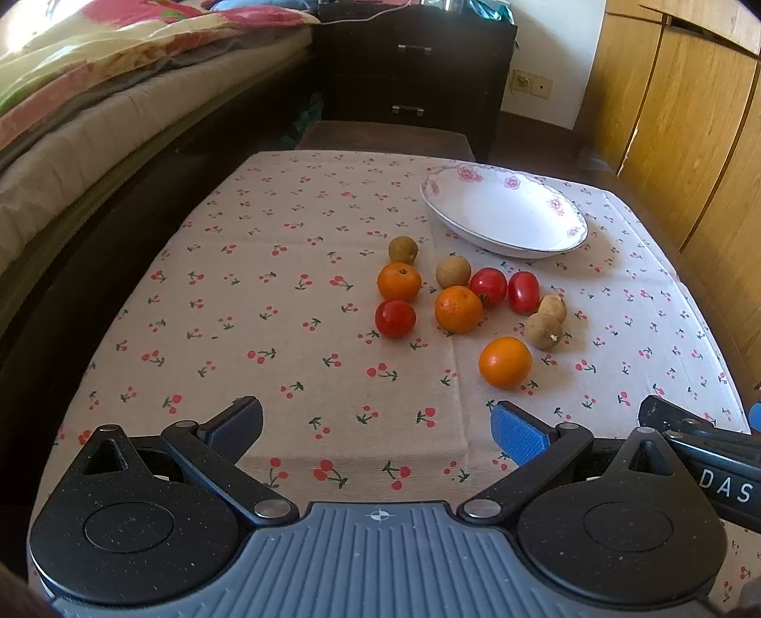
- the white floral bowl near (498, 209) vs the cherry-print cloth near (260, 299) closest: The cherry-print cloth.
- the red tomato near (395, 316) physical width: 1.1 inches.
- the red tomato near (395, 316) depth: 9.3 inches.
